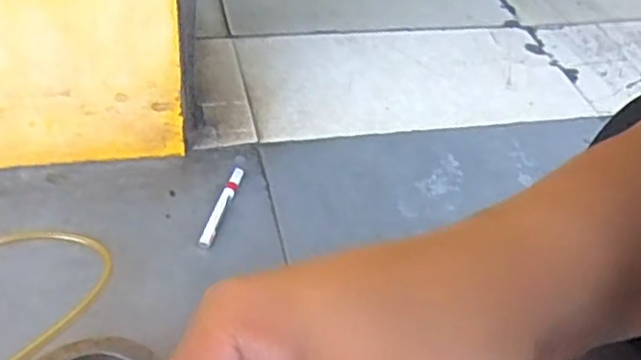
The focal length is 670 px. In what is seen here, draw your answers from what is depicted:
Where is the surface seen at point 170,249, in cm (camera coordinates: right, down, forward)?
(-19.1, 8.9, 85.6)

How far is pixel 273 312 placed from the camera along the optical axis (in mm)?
163

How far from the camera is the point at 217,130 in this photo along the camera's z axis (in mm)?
1024

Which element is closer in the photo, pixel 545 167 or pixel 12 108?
pixel 12 108

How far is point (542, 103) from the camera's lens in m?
1.126

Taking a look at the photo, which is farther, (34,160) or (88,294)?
(34,160)

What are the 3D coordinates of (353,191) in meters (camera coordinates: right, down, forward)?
(0.048, 0.016, 0.964)

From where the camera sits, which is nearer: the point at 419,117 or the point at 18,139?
the point at 18,139

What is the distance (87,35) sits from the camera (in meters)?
0.827

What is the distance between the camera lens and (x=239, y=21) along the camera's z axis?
4.159ft

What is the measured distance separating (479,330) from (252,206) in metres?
0.779

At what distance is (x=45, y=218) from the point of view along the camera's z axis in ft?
2.845

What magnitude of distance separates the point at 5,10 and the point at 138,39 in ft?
0.501

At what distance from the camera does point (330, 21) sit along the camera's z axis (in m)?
1.291

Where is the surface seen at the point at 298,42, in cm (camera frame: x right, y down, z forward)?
(-4.0, -25.6, 125.1)

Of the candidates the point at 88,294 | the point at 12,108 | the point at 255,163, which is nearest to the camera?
the point at 88,294

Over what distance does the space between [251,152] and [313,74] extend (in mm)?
242

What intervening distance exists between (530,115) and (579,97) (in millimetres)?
110

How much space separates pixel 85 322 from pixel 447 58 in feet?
2.540

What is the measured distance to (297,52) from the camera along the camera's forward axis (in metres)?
1.228

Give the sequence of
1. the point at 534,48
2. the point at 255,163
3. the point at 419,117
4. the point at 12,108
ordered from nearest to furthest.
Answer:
the point at 12,108 → the point at 255,163 → the point at 419,117 → the point at 534,48

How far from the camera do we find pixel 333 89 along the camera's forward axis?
112.8cm

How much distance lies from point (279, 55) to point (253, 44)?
60 mm
